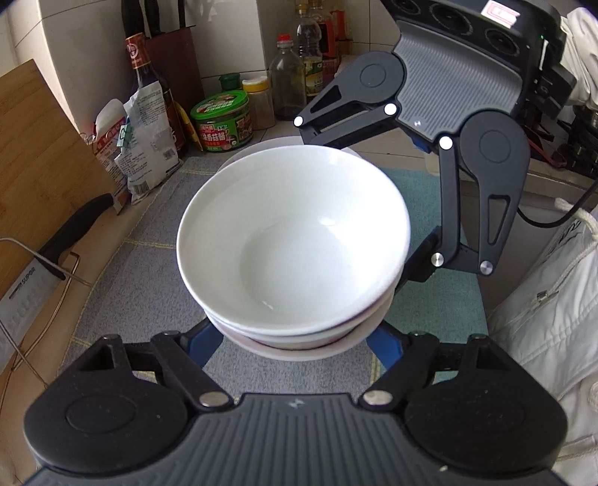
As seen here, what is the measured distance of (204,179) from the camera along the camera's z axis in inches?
15.52

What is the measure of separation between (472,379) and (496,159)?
108 mm

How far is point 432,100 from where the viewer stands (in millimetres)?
125

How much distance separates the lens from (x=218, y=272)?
0.442 feet

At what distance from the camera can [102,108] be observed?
342 millimetres

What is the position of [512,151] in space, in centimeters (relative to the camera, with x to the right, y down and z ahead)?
(10.8, -5.0, 10.2)

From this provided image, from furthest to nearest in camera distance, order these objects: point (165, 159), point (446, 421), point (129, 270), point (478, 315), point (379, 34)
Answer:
point (379, 34) > point (165, 159) > point (129, 270) > point (478, 315) > point (446, 421)

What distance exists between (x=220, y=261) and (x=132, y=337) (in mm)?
175

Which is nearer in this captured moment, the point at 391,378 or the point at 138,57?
the point at 391,378

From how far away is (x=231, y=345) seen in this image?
0.748 feet

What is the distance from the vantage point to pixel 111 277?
28.4cm

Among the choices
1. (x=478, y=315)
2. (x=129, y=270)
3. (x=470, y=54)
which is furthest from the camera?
(x=129, y=270)

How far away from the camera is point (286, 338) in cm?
9.5

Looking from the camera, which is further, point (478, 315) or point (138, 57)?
point (138, 57)

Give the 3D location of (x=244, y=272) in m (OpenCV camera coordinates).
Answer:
(-0.028, 0.012, 0.149)

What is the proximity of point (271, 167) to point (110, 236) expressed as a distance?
311 millimetres

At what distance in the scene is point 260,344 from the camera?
4.22 inches

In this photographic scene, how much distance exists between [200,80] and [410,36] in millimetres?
502

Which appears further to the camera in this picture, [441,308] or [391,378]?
[441,308]

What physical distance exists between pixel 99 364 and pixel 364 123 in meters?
0.177

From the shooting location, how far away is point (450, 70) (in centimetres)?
11.3

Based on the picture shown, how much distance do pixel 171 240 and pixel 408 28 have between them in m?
0.319

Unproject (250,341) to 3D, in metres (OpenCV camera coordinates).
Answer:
(-0.019, 0.037, 0.108)
